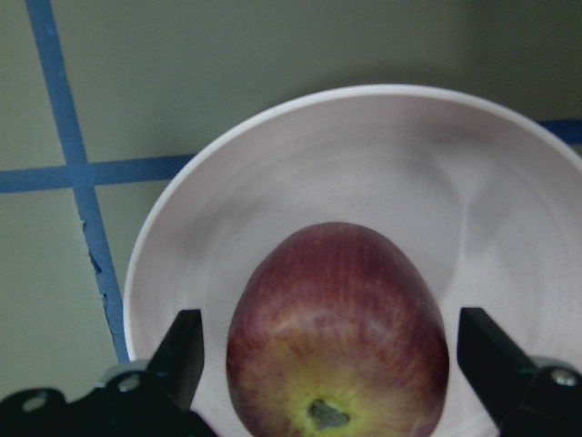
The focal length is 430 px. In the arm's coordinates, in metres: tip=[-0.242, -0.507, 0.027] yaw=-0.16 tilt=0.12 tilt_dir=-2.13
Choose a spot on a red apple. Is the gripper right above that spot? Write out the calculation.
Red apple: pixel (338, 352)
Going straight down, the gripper lands at: (329, 320)
Error right in the picture ≈ 0.003 m
Error up in the picture ≈ 0.013 m (measured in the arm's xy plane; from this camera angle, the point appears below the landing spot)
Picture right, in the arm's axes = (cos(yaw), sin(yaw)) = (cos(-0.16), sin(-0.16)) = (0.987, -0.159)
Picture up, in the arm's axes = (-sin(yaw), cos(yaw)) = (0.159, 0.987)
Move = error right · picture right + error up · picture up = 0.003 · (0.987, -0.159) + 0.013 · (0.159, 0.987) = (0.005, 0.012) m
Target = tip + move = (-0.242, -0.507) + (0.005, 0.012) = (-0.237, -0.495) m
Length of the move = √(0.005² + 0.012²) = 0.013 m
Lined up (within 0.02 m)? 0.013 < 0.02, so yes
